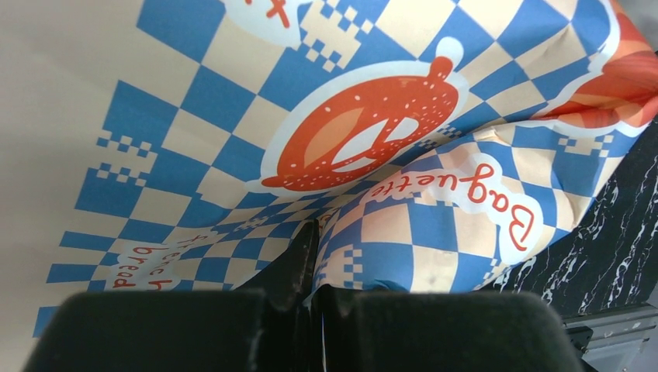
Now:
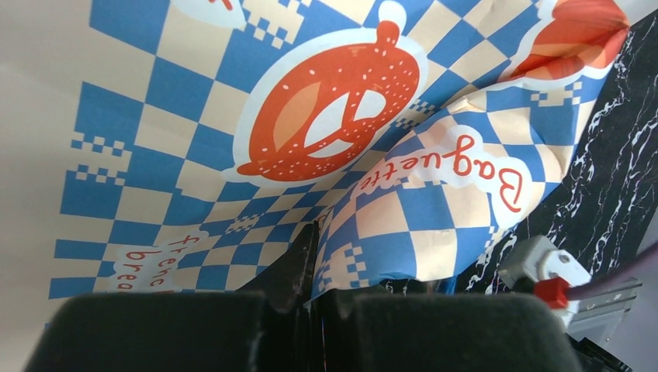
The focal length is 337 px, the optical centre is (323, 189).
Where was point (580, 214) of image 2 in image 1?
[601, 237]
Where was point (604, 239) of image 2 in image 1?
[625, 264]
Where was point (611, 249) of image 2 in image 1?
[631, 275]
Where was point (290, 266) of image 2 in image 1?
on the gripper
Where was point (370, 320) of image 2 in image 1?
on the gripper
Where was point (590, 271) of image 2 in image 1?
[610, 297]
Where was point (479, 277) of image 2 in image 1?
hidden
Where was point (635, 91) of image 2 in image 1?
out of view
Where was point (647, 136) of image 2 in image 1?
out of view
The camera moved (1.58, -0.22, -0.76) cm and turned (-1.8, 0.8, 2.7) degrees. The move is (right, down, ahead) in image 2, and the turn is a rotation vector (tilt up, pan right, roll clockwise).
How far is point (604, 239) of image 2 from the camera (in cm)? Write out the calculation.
Same point in image 1: (625, 264)
Lens distortion: small
Without the rotation = (625, 264) rotated by (1.8, -0.8, -2.7) degrees = (618, 238)
Disparity in x = 618 − 604 = 14 px
Pixels from centre = 618 − 323 = 295 px
Depth = (focal length × move right − pixels from centre × move ahead) ÷ disparity = (337 × 1.58 − 295 × (-0.76)) ÷ 14 = (532.46 − (-224.2)) ÷ 14 = 756.66 ÷ 14 = 54.0 cm
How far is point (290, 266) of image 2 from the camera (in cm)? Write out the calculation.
Same point in image 1: it moves with the camera, so can't triangulate
Estimated depth ≈ 9.4 cm
